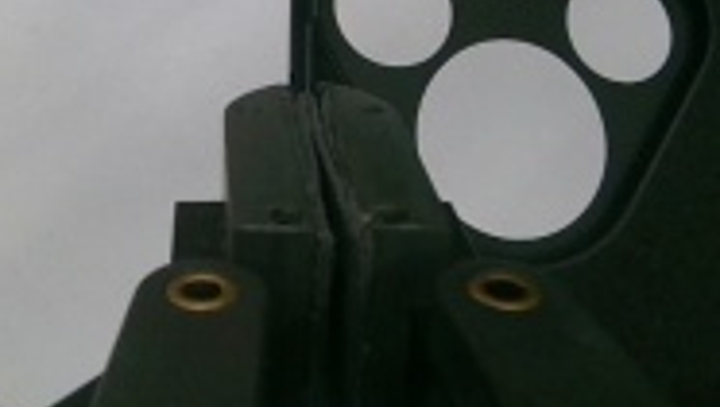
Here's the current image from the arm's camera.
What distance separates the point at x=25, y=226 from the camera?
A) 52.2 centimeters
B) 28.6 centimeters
B) 28.6 centimeters

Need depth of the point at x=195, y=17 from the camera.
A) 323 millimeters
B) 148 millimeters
A) 323 millimeters

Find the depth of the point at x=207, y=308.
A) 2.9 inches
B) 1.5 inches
A) 2.9 inches

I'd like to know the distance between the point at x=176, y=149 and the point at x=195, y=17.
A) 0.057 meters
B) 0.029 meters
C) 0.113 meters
A) 0.057 meters

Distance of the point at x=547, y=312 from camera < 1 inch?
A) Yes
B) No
B) No

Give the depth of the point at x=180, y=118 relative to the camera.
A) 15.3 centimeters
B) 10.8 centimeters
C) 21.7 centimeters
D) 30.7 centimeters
D) 30.7 centimeters

